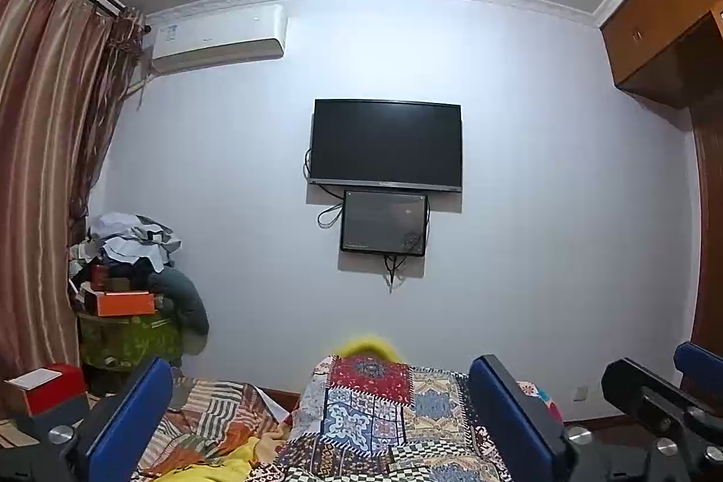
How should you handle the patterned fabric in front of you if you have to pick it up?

Pinch a fold and lift gently.

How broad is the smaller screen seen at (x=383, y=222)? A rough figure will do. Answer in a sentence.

For the smaller screen seen at (x=383, y=222), the width is 0.4 m.

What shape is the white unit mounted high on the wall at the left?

It is a long, horizontal box with rounded edges.

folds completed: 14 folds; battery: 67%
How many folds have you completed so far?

14 folds

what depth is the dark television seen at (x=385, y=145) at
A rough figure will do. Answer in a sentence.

Measured from the camera, the dark television seen at (x=385, y=145) is 1.6 m away.

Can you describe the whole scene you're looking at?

I see a room with a pale wall, where two dark screens hang one above the other and a white air conditioner is mounted at the upper left. Striped curtains and a pile of clothes and boxes are on the left, and wooden cabinets are at the upper right. Colourful patterned fabrics are spread out in front, with blue and black gripper parts at the bottom of my view.

